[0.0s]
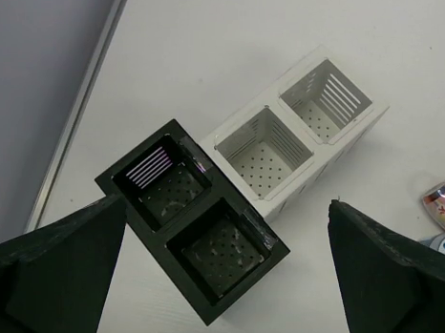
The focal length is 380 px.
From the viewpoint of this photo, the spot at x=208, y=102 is 555 mm away.
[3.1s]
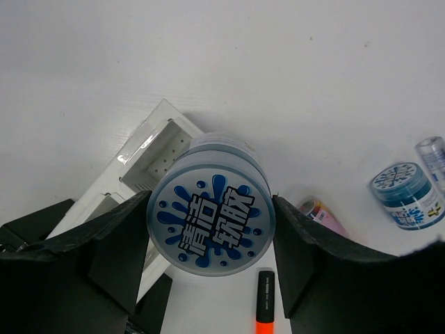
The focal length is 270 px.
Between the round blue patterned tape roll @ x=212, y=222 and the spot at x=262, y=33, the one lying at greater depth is the spot at x=262, y=33.
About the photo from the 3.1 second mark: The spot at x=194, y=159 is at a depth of 129 mm.
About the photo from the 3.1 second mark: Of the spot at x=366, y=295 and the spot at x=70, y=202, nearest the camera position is the spot at x=366, y=295.
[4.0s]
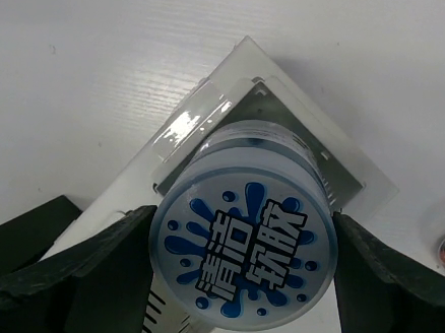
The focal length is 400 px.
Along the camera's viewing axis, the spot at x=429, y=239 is 322 mm out.
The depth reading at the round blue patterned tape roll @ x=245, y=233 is 129 mm.
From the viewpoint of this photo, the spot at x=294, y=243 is 127 mm away.
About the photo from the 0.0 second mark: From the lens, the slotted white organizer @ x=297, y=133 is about 396 mm away.
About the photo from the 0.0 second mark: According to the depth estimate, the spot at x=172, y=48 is 583 mm from the camera.
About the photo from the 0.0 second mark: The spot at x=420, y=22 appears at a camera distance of 578 mm.
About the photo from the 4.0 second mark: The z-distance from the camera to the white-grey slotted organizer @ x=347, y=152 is 191 mm.
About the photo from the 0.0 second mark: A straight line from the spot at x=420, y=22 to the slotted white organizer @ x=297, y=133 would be 356 mm long.
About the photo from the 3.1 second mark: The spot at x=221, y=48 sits 378 mm from the camera.
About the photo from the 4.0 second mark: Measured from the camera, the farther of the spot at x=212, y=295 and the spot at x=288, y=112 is the spot at x=288, y=112.
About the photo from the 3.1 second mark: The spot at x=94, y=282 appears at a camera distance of 80 mm.
